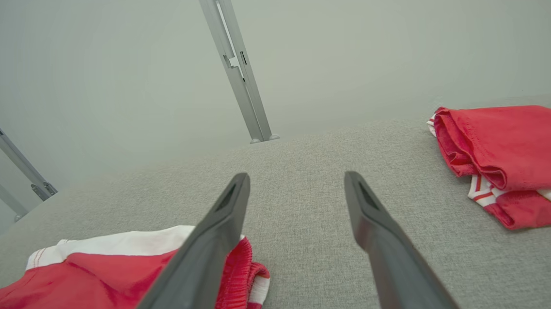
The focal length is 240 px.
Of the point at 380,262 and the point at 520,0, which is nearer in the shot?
the point at 380,262

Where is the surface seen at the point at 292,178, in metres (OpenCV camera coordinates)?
(0.023, 0.031, 0.310)

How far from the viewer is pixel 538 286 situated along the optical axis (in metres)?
0.139

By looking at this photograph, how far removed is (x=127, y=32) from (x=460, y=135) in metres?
0.810

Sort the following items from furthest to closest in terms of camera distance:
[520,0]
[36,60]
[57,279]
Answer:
[36,60] → [520,0] → [57,279]

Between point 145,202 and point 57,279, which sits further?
point 145,202

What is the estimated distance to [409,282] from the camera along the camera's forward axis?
59 millimetres

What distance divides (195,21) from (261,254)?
2.094 feet

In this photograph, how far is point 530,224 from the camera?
0.164 m

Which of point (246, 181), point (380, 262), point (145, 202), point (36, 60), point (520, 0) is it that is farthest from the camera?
point (36, 60)

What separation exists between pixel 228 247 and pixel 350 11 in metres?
0.648

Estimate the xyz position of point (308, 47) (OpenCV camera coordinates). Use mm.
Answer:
(88, -281, 624)

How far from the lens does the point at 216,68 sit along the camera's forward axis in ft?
2.272

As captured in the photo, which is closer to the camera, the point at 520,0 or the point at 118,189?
the point at 118,189

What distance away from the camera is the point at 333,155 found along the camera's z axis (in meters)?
0.333

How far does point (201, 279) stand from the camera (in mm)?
63

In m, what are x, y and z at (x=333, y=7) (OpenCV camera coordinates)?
(0.140, -0.357, 0.570)

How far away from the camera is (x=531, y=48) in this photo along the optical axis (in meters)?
0.539

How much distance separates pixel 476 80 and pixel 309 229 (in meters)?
0.677

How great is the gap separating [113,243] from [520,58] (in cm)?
91.4

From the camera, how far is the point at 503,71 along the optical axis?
57.5cm

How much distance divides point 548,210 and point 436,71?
1.813ft

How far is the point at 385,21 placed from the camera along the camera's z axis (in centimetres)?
56.7
